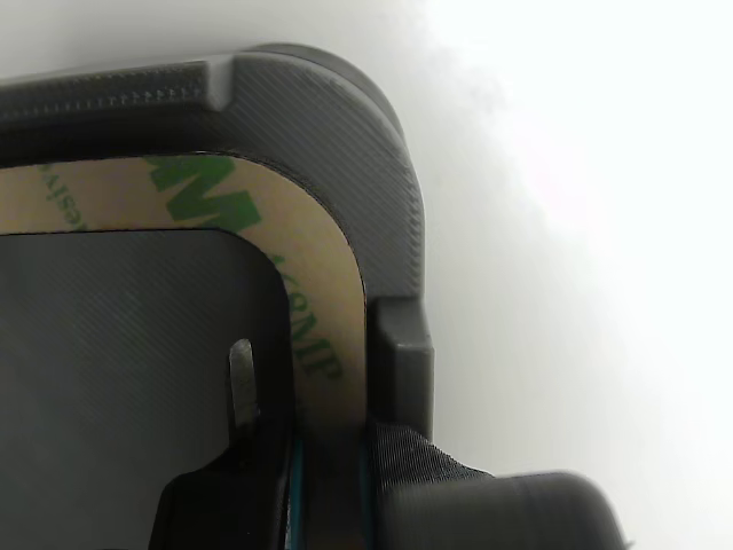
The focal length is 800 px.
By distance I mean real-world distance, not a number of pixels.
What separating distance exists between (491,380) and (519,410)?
0.01 meters

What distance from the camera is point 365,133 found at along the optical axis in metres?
0.13

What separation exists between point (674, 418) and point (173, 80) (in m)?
0.17

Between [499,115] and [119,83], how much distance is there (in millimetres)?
102

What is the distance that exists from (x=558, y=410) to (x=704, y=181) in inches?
2.93

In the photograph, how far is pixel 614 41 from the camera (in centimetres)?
17.6

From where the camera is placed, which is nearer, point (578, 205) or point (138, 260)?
point (138, 260)

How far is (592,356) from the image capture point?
205 millimetres

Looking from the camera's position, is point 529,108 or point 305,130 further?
point 529,108

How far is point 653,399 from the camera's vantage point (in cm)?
21.0

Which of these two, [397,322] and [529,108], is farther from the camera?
[529,108]

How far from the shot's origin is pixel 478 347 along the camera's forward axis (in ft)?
0.67

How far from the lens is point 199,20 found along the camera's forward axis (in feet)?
0.56

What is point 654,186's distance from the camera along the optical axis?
189mm

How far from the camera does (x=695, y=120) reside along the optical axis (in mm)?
183

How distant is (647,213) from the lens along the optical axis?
191 mm

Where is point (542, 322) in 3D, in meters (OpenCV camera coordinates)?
(0.042, 0.008, 0.201)

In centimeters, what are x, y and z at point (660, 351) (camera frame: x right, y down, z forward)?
(7.7, 1.6, 20.5)

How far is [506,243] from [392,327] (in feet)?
0.25

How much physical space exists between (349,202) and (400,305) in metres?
0.02

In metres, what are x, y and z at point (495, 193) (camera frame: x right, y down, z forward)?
(0.028, -0.024, 0.189)
